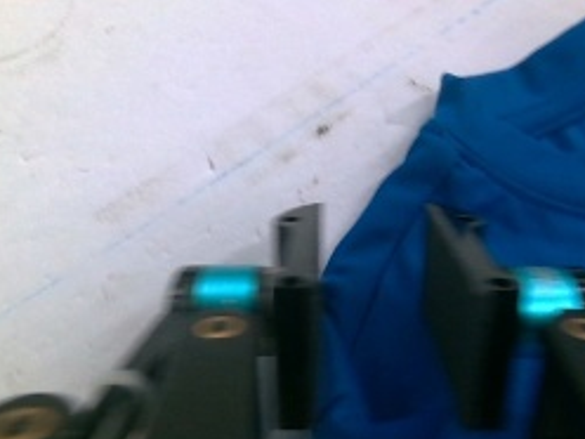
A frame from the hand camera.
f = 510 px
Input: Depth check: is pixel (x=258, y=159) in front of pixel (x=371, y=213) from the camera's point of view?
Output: No.
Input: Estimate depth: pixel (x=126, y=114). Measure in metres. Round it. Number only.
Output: 0.13
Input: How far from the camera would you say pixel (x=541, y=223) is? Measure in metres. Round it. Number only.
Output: 0.12
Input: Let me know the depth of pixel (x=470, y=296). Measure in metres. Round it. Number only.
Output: 0.08
